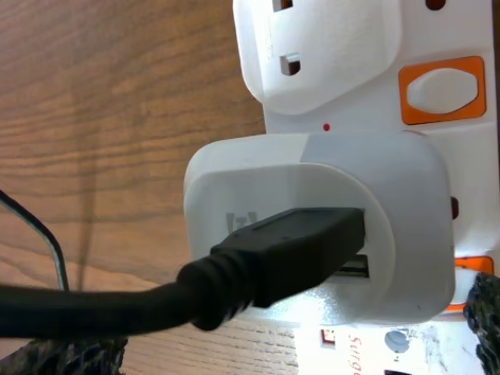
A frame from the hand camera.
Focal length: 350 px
> Depth of the white adapter at (256, 176) from the viewer? Roughly is fine. Tell me briefly.
Close to 3 inches.
